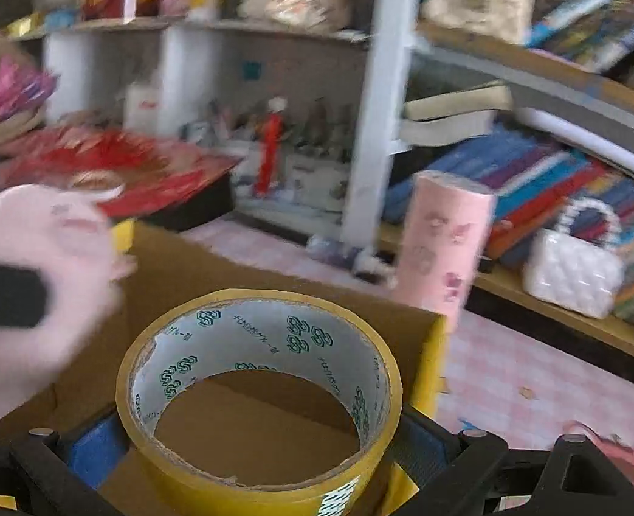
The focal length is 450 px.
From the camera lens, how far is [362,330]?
140mm

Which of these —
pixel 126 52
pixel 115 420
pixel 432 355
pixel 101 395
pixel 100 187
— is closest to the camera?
pixel 115 420

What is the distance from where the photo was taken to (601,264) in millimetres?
493

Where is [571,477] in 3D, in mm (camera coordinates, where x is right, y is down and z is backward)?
(53, 42, -73)

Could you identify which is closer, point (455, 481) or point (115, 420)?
point (455, 481)

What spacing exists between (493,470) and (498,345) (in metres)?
0.45

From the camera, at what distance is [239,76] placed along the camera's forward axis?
0.92m

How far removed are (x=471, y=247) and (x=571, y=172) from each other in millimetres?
230

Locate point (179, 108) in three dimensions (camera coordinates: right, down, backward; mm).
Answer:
(-249, -286, -793)

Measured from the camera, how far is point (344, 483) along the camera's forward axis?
9.6 cm

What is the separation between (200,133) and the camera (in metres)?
0.82

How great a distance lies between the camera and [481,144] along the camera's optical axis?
0.58 m

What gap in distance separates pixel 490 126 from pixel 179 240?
0.41 metres

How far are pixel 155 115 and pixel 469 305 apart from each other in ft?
2.09

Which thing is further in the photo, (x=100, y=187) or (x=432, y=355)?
(x=100, y=187)

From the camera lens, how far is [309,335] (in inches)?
6.01

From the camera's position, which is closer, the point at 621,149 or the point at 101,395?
the point at 101,395

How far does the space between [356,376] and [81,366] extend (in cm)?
26.1

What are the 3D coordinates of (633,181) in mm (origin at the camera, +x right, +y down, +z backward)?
(427, -112, -496)

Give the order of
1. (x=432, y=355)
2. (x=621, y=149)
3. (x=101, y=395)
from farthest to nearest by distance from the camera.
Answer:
1. (x=621, y=149)
2. (x=101, y=395)
3. (x=432, y=355)

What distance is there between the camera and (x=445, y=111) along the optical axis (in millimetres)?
554

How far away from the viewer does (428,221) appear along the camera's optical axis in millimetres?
440

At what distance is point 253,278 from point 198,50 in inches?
24.67
